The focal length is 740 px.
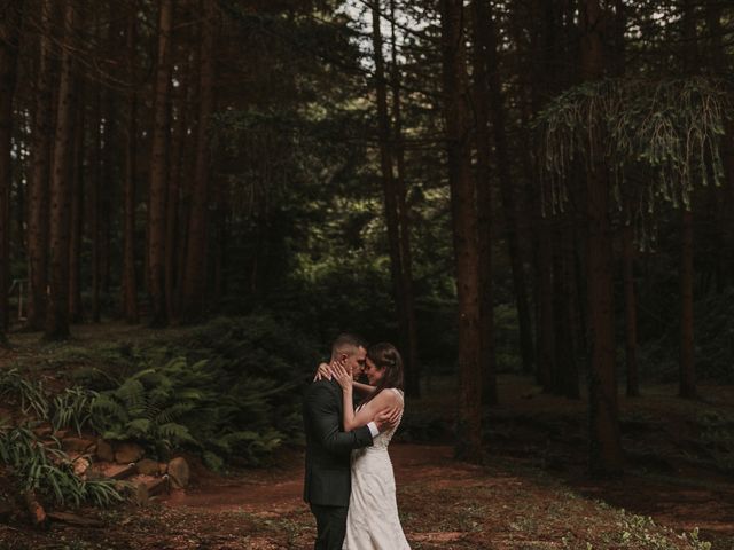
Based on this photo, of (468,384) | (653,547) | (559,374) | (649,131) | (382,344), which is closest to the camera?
(382,344)

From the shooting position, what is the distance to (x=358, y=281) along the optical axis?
2845 centimetres

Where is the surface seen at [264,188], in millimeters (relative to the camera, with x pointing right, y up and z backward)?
(-1713, 1445, -12422)

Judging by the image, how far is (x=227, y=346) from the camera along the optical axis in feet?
51.4

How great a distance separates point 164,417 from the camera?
37.0ft

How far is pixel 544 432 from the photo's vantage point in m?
17.1

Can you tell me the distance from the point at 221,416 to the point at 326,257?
52.7 ft

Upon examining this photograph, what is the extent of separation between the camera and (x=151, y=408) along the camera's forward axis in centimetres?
1126

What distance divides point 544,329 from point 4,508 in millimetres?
16043

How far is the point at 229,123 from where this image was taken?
12.0 meters

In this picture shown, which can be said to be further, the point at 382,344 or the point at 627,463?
the point at 627,463

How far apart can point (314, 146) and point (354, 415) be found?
7904 millimetres

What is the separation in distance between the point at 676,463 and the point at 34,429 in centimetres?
1164

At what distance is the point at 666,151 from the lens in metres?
8.34

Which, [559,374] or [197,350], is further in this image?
[559,374]

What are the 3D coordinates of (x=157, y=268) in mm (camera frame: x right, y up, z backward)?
(-5173, 156, -18391)

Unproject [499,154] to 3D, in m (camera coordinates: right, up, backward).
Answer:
(3.52, 3.21, -19.77)

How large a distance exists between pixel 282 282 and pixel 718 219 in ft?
47.0

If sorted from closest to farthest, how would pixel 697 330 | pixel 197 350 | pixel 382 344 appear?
1. pixel 382 344
2. pixel 197 350
3. pixel 697 330

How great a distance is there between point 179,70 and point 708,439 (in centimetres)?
2099

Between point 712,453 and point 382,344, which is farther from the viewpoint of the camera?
point 712,453

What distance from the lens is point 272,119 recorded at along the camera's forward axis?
12133 millimetres

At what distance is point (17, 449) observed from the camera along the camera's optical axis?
8594 millimetres
